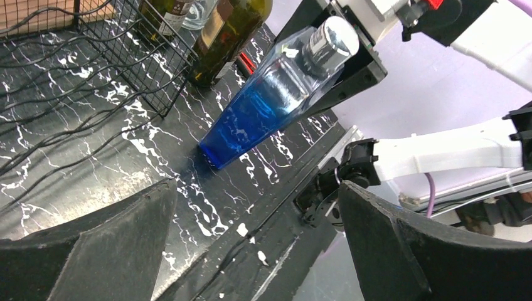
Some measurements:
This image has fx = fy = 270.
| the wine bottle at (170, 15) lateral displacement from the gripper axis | left by 6 inches |
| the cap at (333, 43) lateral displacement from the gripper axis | right by 2 inches |
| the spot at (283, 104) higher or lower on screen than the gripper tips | higher |
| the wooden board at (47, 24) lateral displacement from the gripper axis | left by 12 inches |
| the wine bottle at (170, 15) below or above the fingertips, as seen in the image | above |
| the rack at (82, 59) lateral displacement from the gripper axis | left by 10 inches |
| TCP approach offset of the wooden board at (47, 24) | 12 inches |
